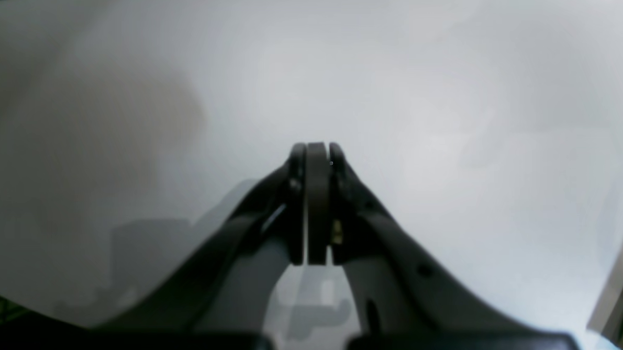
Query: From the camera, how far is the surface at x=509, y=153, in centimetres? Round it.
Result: 17 cm
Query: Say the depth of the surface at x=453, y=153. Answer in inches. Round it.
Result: 7 in
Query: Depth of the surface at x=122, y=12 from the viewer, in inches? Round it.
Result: 8 in
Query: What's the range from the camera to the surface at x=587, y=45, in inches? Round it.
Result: 7 in
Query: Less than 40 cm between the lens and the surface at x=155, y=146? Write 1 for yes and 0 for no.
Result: 1
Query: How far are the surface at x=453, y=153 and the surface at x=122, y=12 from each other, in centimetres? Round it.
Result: 24 cm
